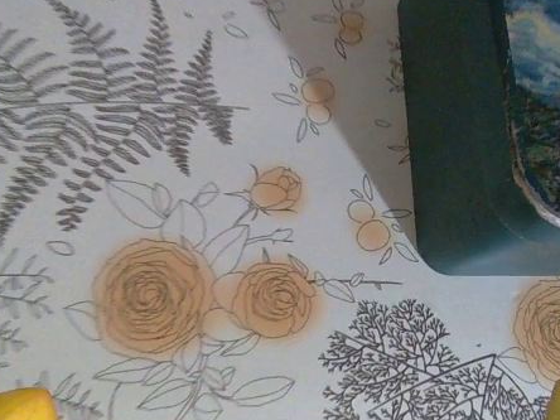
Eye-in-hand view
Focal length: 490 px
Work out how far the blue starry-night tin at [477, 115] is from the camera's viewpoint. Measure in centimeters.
12.7cm.

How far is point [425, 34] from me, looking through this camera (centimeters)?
17.0cm.

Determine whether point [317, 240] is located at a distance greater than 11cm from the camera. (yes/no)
Yes.

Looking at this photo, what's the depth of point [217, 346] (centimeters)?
16.4cm.

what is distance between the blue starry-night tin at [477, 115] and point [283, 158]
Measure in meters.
0.077m.

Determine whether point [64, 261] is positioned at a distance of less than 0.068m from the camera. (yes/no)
No.

